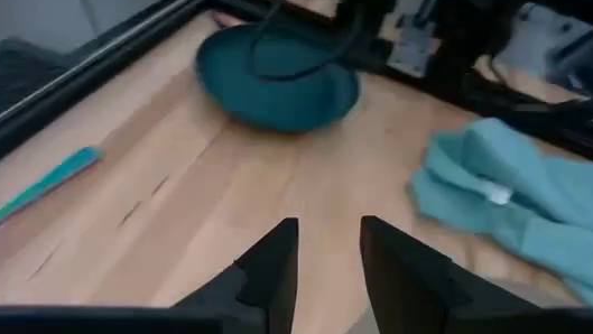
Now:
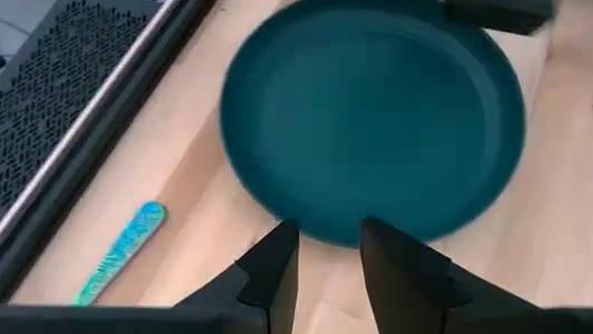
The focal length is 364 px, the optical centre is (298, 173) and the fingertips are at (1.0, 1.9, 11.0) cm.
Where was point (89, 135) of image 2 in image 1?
[38, 103]
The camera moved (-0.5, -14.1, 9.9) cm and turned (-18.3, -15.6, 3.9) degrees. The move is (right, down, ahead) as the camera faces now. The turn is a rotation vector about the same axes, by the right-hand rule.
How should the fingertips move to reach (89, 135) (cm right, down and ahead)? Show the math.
Match in image 1: (38, 103)
Lens distortion: small
With the camera's turn undone = (38, 103) rotated by (18.3, 15.6, -3.9) degrees = (141, 5)
Parallax in y = 5 - 135 = -130 px
Pixels from centre = 5 - 173 = -168 px
Depth = (focal length * move down - pixels from centre * move ahead) / parallax = (364 * (-14.1) - (-168) * 9.9) / (-130) = (-5132.4 - (-1663.2)) / (-130) = -3469.2 / (-130) = 26.7 cm
Right of the camera: about -15.5 cm
Down from the camera: about -2.8 cm
From the fingertips = (right, down, depth) - fingertips = (-15.5, -2.8, 26.7) - (1.0, 1.9, 11.0) = (-16.5, -4.7, 15.7) cm
Between the fingers? no
